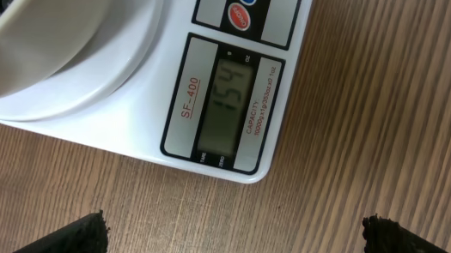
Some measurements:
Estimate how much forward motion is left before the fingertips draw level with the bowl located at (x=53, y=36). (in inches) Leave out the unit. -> 0.7
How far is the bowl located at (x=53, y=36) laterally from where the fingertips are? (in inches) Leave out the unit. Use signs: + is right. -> -2.3
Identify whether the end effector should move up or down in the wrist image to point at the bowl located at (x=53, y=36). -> up
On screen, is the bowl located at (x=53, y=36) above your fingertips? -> yes
